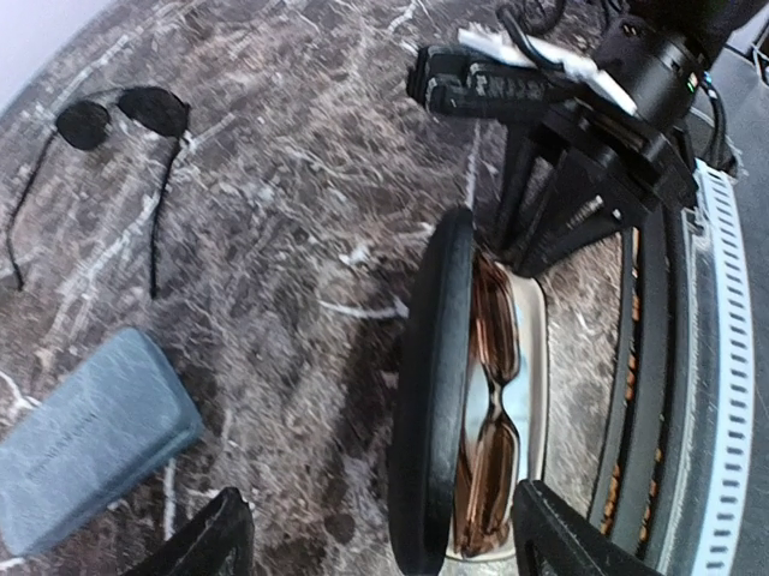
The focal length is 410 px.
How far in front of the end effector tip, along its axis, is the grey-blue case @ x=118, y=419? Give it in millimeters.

70

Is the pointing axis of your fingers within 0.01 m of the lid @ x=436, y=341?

No.

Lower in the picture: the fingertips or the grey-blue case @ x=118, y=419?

The fingertips.

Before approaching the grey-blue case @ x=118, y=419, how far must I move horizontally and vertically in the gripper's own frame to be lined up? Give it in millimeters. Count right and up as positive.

-133, -45

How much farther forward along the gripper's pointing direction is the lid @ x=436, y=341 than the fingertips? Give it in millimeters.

74

